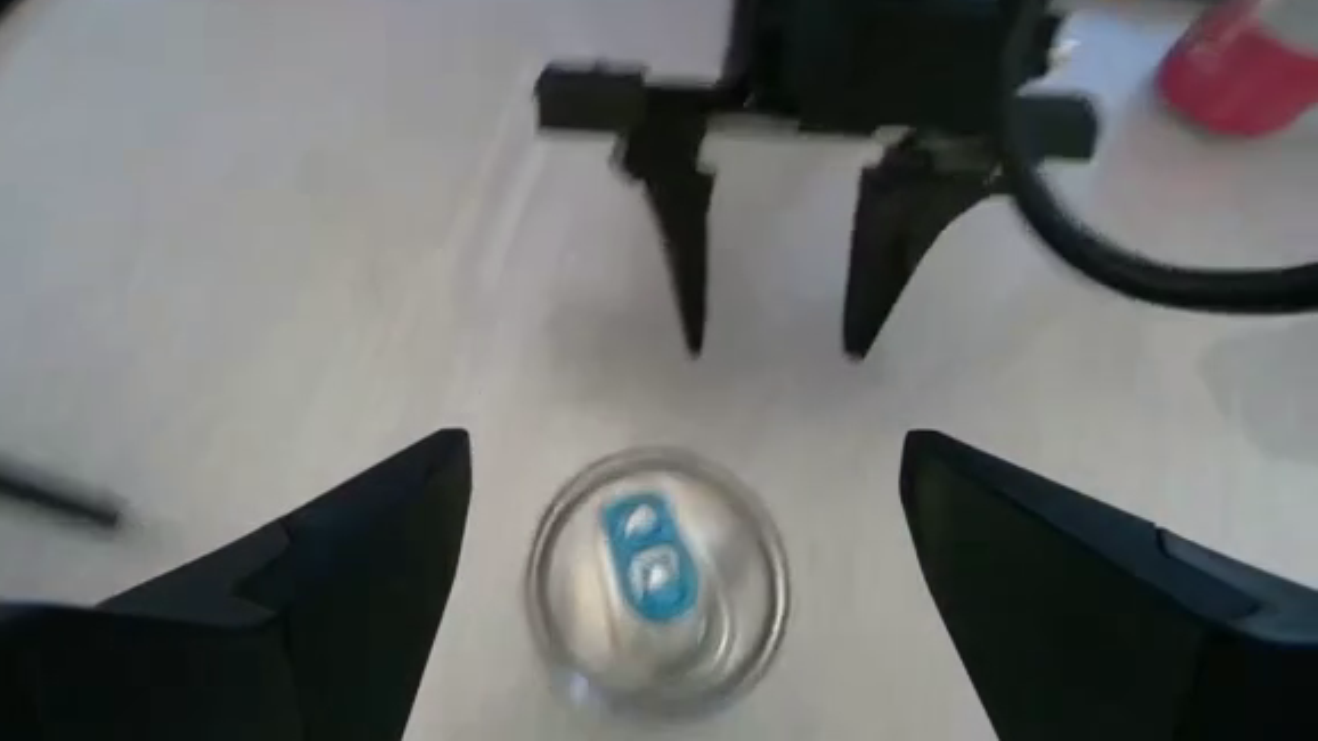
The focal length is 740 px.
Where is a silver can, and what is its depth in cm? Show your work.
Pixel: (657, 562)
Opposite edges: (525, 583), (787, 583)
Size in pixels = 787 − 525 = 262 px
Physical size ≈ 9.8 cm
Depth = focal length × physical size / size in pixels = 740 × 9.8 / 262 = 27.7 cm
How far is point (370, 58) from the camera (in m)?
0.390
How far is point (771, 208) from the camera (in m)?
0.354
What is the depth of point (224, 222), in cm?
34.1
